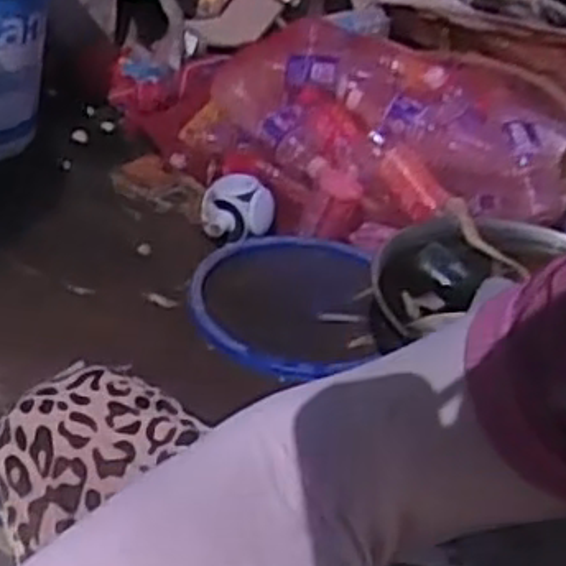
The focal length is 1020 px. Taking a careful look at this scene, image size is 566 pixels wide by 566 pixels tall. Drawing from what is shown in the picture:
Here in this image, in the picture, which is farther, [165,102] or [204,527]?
[165,102]

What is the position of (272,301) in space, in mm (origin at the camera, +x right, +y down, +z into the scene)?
(-14, 25, 1331)

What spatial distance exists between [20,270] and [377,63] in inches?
24.30

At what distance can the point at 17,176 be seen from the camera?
1551 mm

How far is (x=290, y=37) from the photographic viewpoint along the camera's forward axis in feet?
5.298

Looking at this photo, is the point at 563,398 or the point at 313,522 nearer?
the point at 563,398

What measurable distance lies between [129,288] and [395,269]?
35.1 cm

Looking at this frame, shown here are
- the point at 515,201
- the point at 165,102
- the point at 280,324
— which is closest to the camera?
the point at 280,324

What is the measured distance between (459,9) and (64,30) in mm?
714

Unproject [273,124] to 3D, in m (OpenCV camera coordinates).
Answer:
(-0.014, -0.230, 1.504)

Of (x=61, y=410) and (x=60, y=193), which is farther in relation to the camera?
(x=60, y=193)

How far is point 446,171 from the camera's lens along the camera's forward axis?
1.438 metres

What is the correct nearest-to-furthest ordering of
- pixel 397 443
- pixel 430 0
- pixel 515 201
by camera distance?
pixel 397 443 → pixel 515 201 → pixel 430 0

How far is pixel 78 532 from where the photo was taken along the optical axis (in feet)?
1.234

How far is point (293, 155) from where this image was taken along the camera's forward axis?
147.5 centimetres

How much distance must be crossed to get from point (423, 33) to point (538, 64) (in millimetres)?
228

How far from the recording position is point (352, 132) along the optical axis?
1455mm

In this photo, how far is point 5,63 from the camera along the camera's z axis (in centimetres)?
149.0

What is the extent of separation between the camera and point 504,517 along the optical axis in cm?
38.3

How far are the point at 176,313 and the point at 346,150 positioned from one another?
1.095ft

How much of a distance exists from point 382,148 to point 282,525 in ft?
3.593

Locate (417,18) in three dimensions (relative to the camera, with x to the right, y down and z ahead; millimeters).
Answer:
(246, -487, 1938)

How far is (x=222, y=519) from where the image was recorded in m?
0.377
